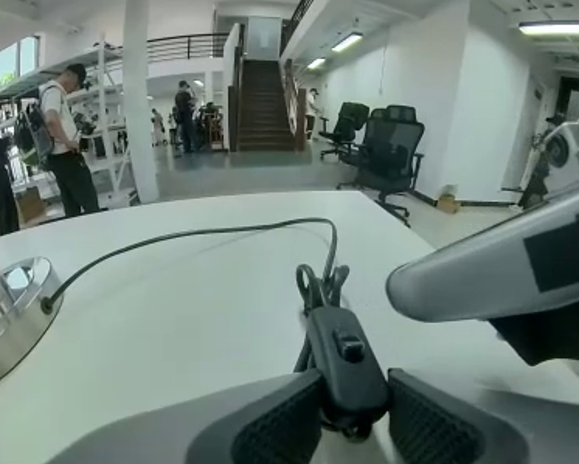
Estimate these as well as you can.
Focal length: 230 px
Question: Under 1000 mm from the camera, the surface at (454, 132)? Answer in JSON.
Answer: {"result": false}

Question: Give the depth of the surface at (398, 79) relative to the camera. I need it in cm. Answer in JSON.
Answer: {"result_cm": 312.0}

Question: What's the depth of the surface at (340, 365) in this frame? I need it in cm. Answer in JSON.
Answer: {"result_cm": 8.9}

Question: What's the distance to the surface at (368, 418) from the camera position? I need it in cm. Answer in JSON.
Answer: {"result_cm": 7.2}

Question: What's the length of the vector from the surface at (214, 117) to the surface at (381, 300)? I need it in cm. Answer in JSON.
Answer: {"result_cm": 582.1}

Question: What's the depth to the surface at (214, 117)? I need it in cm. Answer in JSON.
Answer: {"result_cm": 508.7}

